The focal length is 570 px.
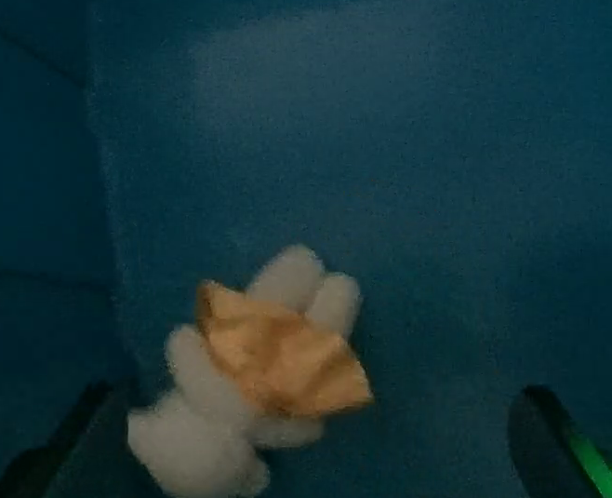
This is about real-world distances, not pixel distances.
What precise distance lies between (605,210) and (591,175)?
17mm

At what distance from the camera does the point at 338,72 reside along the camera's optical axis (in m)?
0.246

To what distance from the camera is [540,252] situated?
22.9cm

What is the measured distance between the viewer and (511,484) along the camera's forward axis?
22.5cm

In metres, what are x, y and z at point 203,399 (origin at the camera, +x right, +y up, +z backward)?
(-0.038, -0.055, -0.203)

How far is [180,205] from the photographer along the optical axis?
25.4cm

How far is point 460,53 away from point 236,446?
0.620 feet

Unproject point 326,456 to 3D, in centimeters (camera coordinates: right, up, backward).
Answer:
(0.9, -9.0, -23.8)

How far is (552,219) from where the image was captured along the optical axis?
0.228 metres

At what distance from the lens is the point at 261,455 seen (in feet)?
0.798

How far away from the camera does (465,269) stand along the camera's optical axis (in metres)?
0.233

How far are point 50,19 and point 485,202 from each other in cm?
21.5

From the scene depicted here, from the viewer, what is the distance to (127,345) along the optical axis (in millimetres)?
251

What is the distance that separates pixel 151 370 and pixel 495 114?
0.629 ft

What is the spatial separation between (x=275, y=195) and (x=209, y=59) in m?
0.074

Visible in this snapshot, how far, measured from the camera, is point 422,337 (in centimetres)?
23.5

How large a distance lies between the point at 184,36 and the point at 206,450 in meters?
0.187

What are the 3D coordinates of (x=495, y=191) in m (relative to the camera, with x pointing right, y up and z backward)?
(0.080, 0.024, -0.233)
